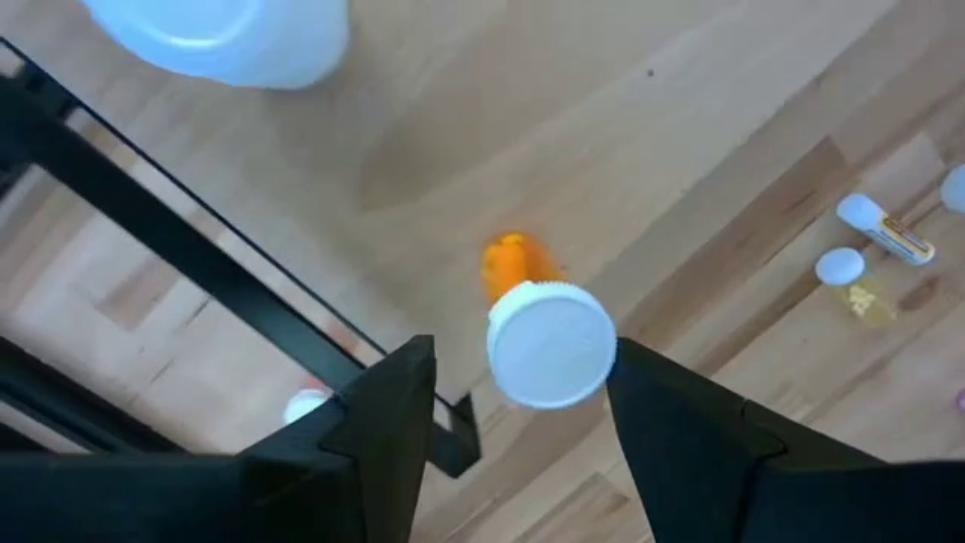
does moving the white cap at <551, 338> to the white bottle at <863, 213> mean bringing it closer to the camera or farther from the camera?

Farther.

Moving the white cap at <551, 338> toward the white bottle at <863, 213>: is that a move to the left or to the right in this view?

Right.

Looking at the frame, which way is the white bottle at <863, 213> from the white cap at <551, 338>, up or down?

Up.

